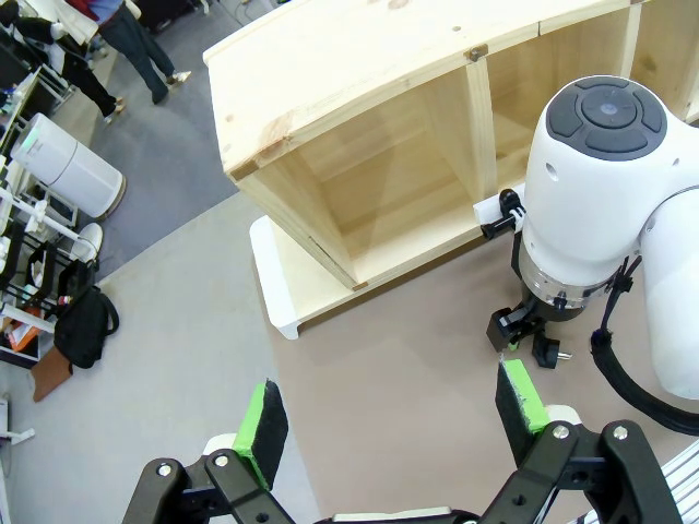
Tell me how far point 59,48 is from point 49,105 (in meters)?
2.670

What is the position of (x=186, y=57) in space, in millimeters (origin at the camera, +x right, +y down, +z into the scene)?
(-1379, -1782, 2827)

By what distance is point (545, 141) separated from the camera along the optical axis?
188mm

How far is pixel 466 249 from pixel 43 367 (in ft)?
8.781

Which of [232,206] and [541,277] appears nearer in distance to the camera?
[541,277]

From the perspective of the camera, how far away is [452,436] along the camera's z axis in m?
0.461

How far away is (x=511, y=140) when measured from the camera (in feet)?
1.652

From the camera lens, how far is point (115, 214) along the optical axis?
7.503 feet

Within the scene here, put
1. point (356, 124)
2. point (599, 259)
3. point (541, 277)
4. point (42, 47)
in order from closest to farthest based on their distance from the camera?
point (599, 259)
point (541, 277)
point (356, 124)
point (42, 47)

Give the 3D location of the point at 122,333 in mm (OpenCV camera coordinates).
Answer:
(-1194, 347, 1837)

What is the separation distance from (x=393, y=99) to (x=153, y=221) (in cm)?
199.9

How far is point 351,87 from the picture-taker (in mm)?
263

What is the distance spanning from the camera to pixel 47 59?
2096mm

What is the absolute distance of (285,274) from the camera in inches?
22.29

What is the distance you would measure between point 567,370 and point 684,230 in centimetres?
33.4

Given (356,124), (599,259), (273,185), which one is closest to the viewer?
(599,259)

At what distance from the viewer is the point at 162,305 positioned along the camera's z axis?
180.7 centimetres

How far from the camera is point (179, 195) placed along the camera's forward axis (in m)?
2.083

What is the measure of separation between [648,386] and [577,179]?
392 mm

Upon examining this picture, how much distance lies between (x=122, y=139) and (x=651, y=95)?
10.829 ft

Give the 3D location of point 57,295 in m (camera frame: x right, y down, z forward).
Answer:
(-1.864, 0.175, 2.044)

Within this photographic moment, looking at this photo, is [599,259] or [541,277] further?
[541,277]

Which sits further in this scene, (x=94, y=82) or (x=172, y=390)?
(x=94, y=82)
